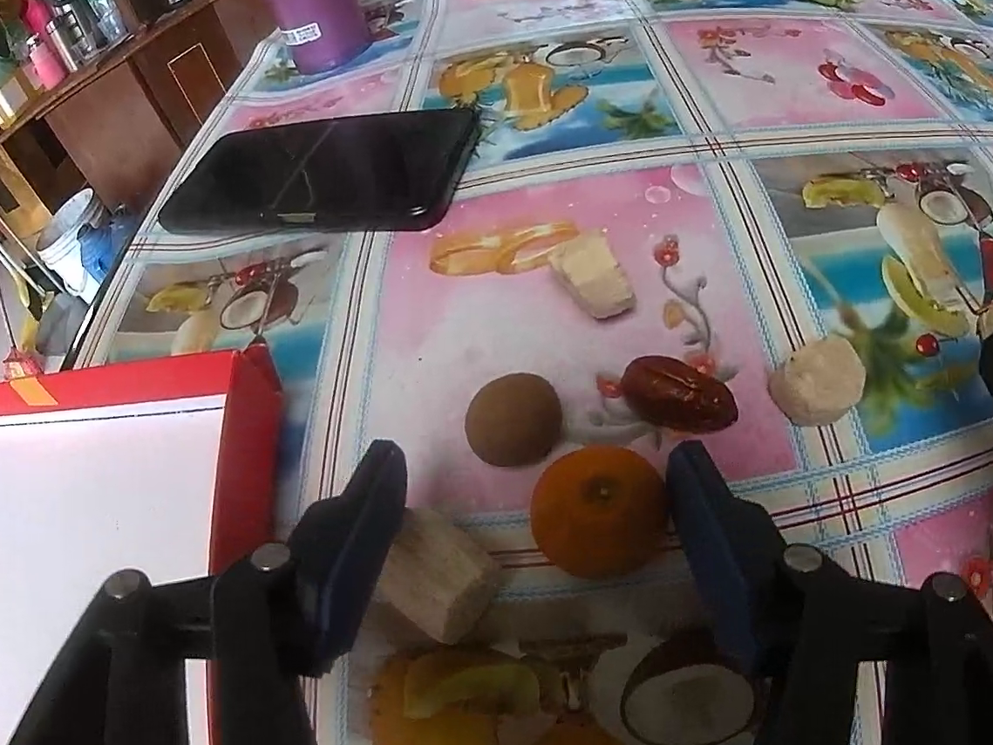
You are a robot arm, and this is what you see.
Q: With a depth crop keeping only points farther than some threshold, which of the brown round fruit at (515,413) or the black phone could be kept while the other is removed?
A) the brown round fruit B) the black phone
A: B
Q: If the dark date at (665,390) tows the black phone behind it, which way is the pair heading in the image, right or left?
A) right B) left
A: A
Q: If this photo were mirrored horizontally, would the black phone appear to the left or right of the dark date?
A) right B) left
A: A
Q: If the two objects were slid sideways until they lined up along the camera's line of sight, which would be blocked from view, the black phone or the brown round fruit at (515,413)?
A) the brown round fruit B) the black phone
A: B
